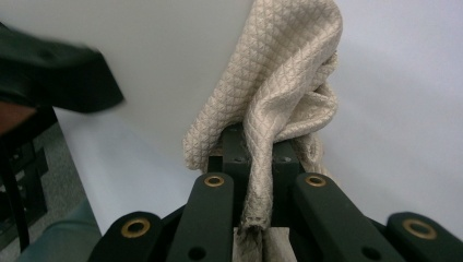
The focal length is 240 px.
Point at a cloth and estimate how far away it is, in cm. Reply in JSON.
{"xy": [274, 95], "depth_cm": 8.3}
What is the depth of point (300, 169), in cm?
8.4
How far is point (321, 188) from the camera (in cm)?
6.9
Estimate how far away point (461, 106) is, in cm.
12.5
